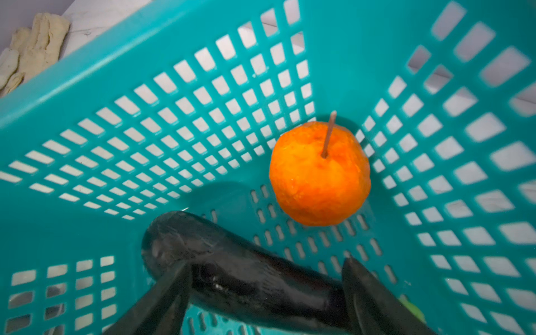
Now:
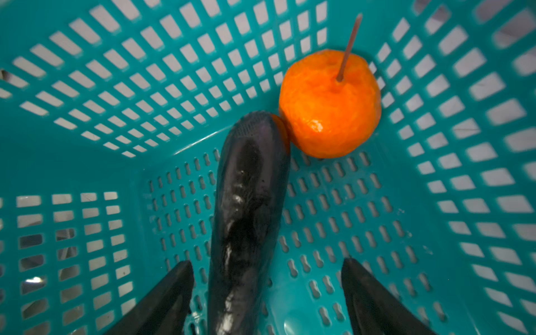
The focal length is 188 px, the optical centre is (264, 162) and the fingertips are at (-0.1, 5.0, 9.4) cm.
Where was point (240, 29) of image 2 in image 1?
[232, 110]
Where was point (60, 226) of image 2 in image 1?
[50, 302]
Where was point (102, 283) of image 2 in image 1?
out of view
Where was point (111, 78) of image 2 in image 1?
[113, 158]
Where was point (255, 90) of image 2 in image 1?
[250, 155]
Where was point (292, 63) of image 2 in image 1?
[283, 132]
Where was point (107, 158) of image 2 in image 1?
[107, 223]
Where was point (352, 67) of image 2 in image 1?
[337, 142]
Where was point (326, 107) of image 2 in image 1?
[312, 182]
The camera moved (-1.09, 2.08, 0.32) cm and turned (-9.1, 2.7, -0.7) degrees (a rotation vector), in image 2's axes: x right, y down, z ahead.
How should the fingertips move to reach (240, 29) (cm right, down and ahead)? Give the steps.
In image 1: (232, 110)
Lens distortion: small, but non-square pixels can throw off triangulation
Depth by eye ~ 9.5 cm
Right of the camera ~ -1.2 cm
Down from the camera ~ -6.3 cm
From the fingertips = (right, down, depth) - fingertips = (-1.2, -6.3, 9.5) - (-0.1, 5.0, 9.4) = (-1.1, -11.3, 0.1) cm
Between the fingers? no
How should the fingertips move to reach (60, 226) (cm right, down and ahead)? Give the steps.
In image 1: (50, 302)
Lens distortion: small, but non-square pixels can throw off triangulation
Depth by eye ~ 10.8 cm
Right of the camera ~ -11.8 cm
Down from the camera ~ 3.5 cm
From the fingertips = (right, down, depth) - fingertips = (-11.8, 3.5, 10.8) - (-0.1, 5.0, 9.4) = (-11.7, -1.5, 1.4) cm
Between the fingers? no
